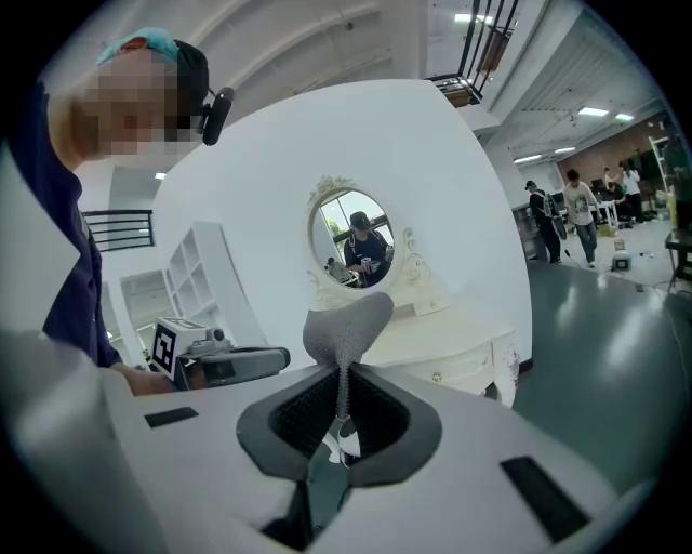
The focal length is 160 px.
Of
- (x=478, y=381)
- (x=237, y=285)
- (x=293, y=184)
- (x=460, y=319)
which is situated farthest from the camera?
(x=237, y=285)

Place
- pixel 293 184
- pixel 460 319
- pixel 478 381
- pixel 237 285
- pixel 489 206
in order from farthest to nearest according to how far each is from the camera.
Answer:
1. pixel 237 285
2. pixel 293 184
3. pixel 489 206
4. pixel 460 319
5. pixel 478 381

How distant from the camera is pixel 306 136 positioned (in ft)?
2.593

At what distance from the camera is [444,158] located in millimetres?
631

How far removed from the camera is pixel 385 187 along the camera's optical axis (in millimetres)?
741

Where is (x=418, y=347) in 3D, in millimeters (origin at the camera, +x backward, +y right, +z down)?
(-496, 248, 228)

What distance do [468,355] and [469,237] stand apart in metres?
0.575

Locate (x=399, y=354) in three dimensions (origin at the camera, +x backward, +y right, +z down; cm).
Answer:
(-51.1, 18.5, 25.4)

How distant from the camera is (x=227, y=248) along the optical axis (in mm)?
1120

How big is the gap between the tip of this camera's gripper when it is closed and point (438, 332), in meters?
0.562

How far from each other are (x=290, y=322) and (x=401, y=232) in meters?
0.893

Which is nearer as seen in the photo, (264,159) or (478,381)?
(478,381)

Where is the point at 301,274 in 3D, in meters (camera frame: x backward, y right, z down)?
(-0.960, -0.265, -0.034)

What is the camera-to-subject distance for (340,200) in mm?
828

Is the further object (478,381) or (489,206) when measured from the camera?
(489,206)

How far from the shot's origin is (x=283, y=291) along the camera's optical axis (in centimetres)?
102.5

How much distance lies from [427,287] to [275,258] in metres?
0.915

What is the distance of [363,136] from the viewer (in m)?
0.711

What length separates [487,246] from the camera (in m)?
0.654

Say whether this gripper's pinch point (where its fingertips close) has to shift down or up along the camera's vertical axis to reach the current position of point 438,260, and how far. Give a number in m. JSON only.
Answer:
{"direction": "up", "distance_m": 0.150}

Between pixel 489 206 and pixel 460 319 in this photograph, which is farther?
pixel 489 206

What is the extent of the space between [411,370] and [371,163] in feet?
3.084

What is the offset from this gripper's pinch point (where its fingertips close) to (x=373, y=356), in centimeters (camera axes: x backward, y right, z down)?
(-46.1, 11.3, 23.2)

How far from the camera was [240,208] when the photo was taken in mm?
1013

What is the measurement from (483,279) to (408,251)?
0.429 meters

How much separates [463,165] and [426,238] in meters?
0.445

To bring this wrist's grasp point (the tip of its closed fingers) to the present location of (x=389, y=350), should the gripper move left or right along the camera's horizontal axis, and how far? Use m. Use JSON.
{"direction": "right", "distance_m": 0.173}
